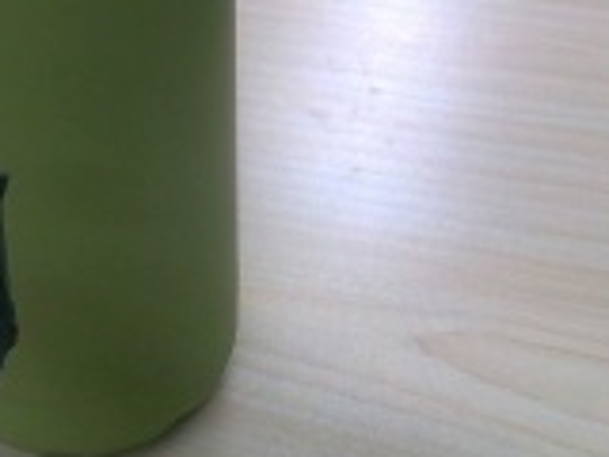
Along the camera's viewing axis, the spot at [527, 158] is two hundred seventy-nine millimetres out.
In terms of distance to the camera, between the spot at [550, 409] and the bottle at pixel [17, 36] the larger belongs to the spot at [550, 409].
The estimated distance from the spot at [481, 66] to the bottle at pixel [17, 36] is two hundred forty-two millimetres.
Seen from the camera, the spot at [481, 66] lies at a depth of three hundred twenty-five millimetres.
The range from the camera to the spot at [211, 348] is one hundred eighty-one millimetres.
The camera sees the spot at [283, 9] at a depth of three hundred fifty-four millimetres.
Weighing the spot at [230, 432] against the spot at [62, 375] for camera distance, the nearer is the spot at [62, 375].
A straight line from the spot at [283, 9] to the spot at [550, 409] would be two hundred sixteen millimetres long.
